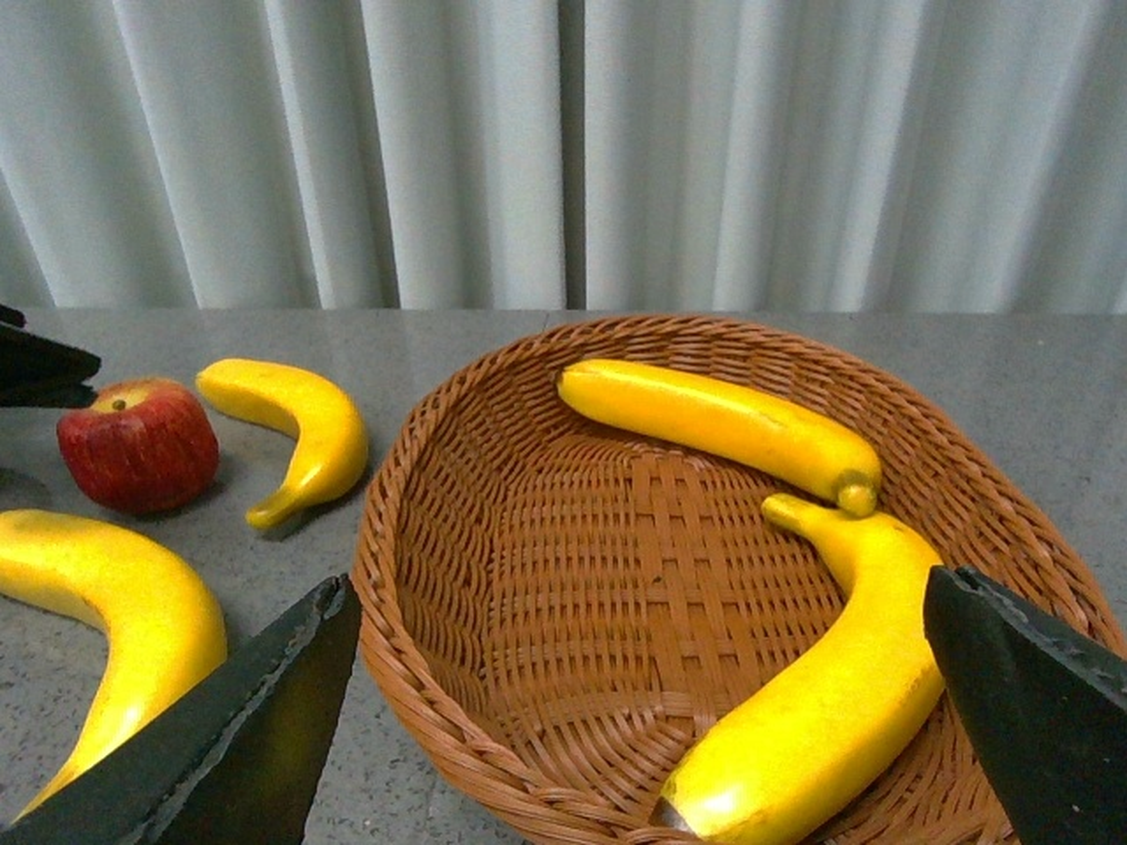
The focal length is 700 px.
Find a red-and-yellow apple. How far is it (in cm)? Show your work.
Position in the image: (138, 449)
Opposite edges: (118, 384), (160, 510)
Size in the image = sqrt((160 - 118)**2 + (510 - 384)**2) = 133 px
Real size ~ 6.9 cm
Distance = focal length * real size / size in the image = 700 * 6.9 / 133 = 36.3 cm
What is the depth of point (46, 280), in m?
0.653
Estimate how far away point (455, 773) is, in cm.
17.0
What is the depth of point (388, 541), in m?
0.253
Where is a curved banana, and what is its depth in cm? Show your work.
Position in the image: (749, 426)
Opposite edges: (570, 366), (879, 479)
Size in the image = sqrt((879 - 570)**2 + (479 - 366)**2) = 329 px
Real size ~ 17.5 cm
Distance = focal length * real size / size in the image = 700 * 17.5 / 329 = 37.2 cm
